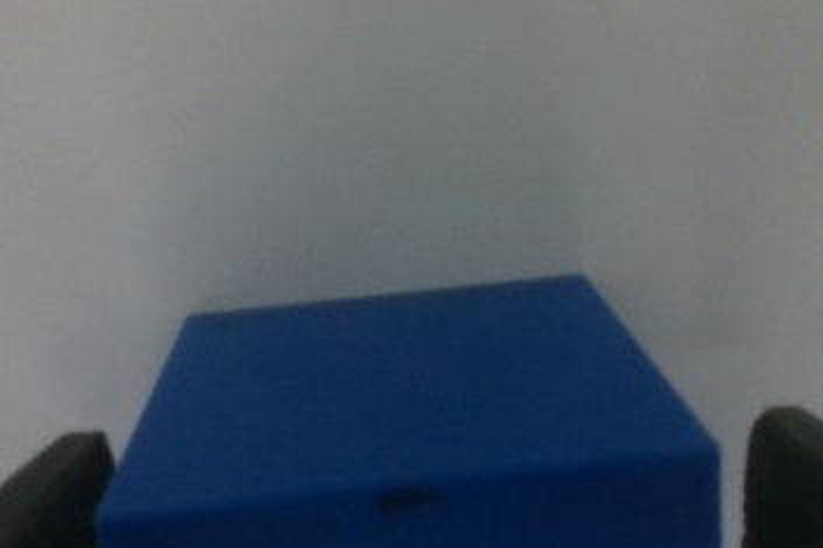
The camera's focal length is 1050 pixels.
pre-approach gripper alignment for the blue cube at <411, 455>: left: 0.2 in, then up: 0.7 in
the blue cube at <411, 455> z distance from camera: 3.8 in
